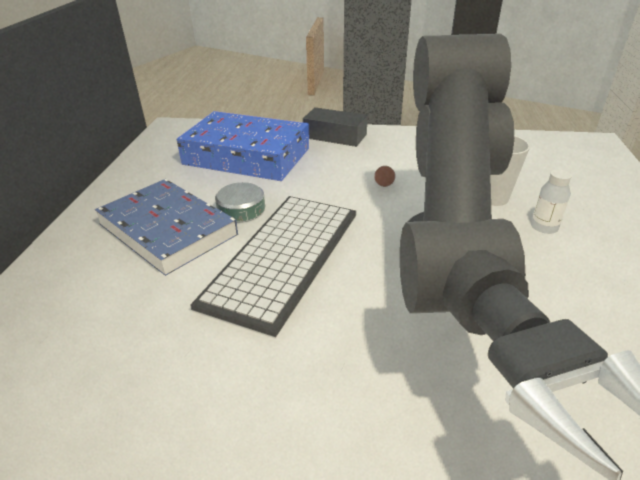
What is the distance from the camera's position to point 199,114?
3.228 meters

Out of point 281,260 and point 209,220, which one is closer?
point 281,260

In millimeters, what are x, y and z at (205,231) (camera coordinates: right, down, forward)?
(-179, -13, 760)

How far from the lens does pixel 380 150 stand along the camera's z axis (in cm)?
104.2

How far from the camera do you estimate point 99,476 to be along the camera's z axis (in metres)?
0.480

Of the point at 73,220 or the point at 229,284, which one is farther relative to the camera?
the point at 73,220

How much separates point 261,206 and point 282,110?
2.559 m

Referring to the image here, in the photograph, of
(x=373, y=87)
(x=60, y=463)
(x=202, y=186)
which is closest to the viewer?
(x=60, y=463)

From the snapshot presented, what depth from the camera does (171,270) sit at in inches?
28.71

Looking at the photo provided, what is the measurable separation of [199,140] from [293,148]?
0.612 ft

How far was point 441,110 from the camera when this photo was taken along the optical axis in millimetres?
588

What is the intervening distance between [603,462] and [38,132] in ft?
3.039

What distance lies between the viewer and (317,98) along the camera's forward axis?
3.426 m

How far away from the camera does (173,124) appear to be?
117.3 centimetres

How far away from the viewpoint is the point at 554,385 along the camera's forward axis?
361 mm

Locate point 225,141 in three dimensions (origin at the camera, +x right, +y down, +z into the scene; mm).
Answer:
(-186, -194, 955)

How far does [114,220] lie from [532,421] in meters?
0.679

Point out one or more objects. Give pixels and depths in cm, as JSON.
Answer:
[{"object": "ball", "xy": [384, 176], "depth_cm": 89.2}, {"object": "keyboard", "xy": [275, 266], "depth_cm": 70.9}]
